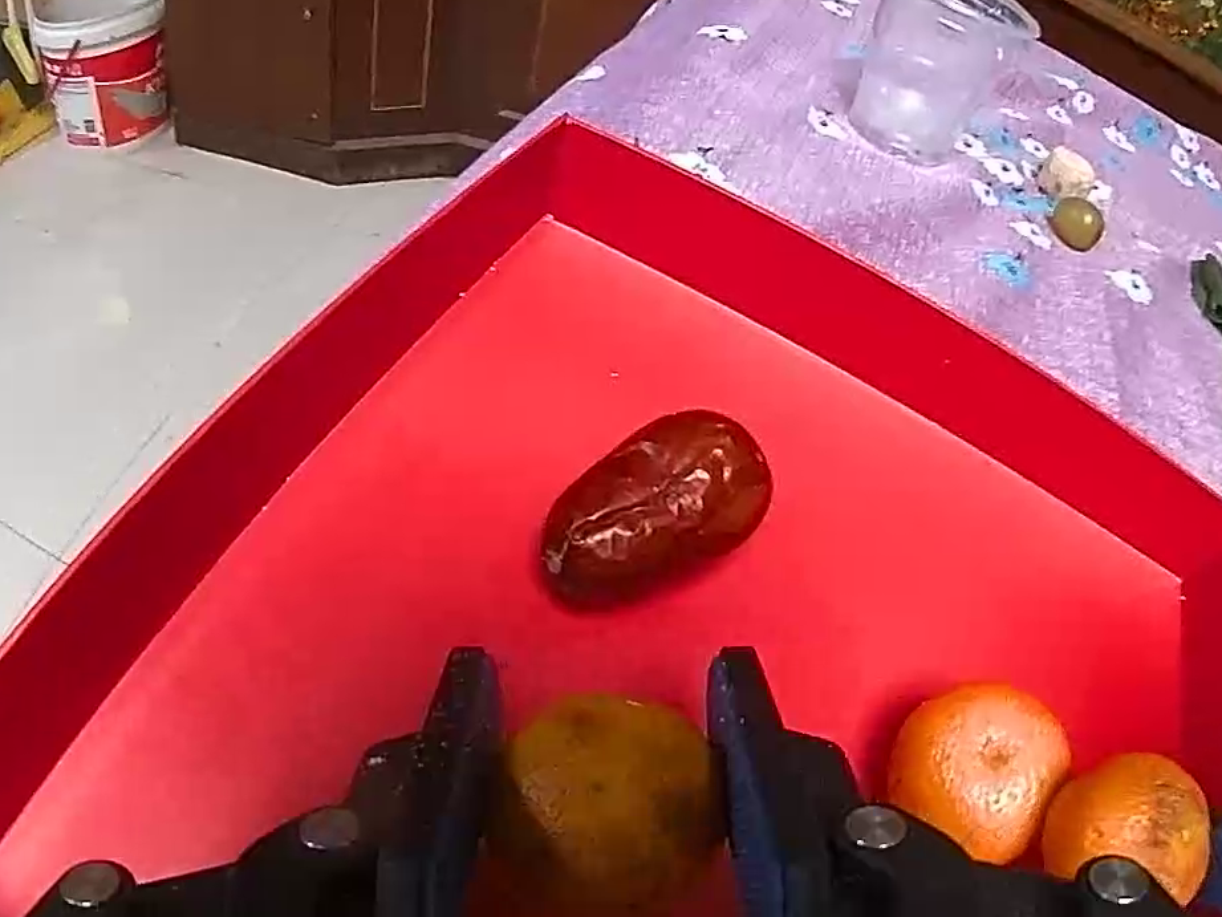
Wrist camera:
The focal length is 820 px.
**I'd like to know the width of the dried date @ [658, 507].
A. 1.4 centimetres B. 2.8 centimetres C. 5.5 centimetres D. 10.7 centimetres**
B

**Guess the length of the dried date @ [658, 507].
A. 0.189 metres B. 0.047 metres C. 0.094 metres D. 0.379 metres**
B

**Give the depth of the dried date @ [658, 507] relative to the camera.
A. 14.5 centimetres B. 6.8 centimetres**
A

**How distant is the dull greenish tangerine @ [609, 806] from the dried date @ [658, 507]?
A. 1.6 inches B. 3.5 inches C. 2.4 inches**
C

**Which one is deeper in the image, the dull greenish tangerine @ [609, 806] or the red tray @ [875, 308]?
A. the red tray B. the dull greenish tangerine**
A

